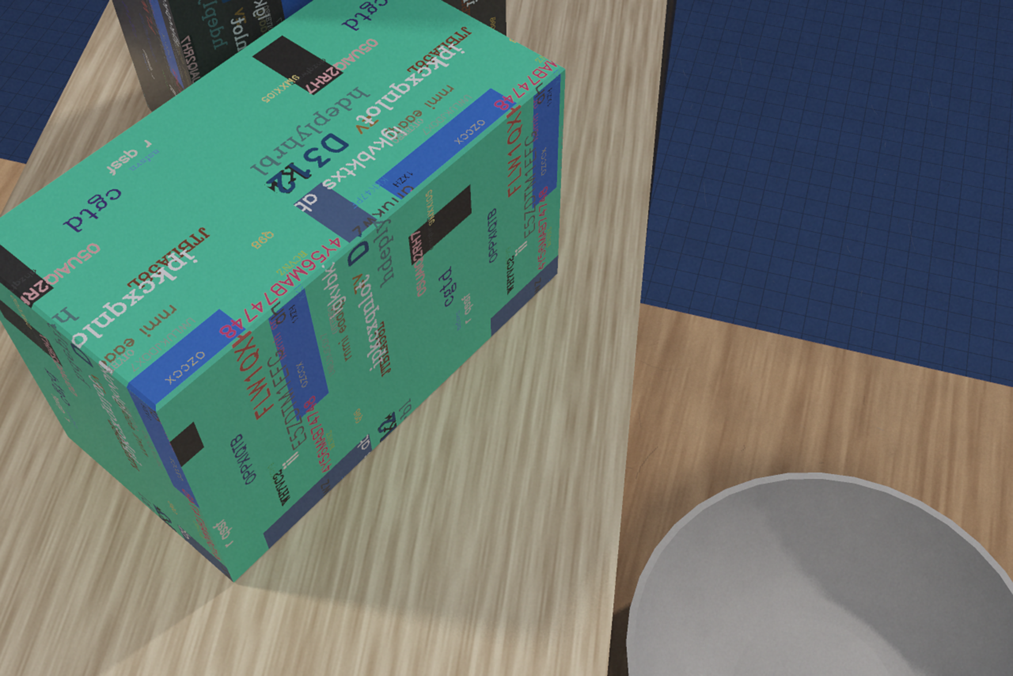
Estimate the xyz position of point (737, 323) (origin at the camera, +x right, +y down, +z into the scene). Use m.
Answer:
(0.311, -0.020, 1.622)

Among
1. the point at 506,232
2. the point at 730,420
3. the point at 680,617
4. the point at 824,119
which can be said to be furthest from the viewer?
the point at 824,119

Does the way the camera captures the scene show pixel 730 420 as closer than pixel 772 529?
No

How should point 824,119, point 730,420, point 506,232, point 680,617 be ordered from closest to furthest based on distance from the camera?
point 506,232, point 680,617, point 730,420, point 824,119

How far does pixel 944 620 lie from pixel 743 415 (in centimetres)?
13.2

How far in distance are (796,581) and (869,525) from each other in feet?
0.129

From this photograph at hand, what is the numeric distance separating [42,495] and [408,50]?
14.1cm

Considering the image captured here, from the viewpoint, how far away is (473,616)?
27.8 centimetres

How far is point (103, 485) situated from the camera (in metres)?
0.299

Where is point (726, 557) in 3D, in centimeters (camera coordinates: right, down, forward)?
(9.3, 9.3, 51.1)

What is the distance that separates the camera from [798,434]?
1.878 feet

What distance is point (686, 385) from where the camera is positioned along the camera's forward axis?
0.589m

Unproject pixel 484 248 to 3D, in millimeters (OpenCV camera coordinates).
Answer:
(-5, -22, 293)

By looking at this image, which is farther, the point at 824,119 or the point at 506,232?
the point at 824,119

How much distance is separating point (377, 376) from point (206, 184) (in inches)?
2.39

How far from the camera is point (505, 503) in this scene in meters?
0.295

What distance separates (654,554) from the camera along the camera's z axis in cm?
48.5

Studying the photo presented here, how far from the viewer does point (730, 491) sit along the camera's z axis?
1.644 ft

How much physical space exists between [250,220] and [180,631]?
0.322 feet

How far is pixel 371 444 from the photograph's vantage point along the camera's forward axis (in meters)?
0.301

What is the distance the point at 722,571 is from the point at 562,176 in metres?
0.224

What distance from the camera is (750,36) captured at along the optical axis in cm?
196.4
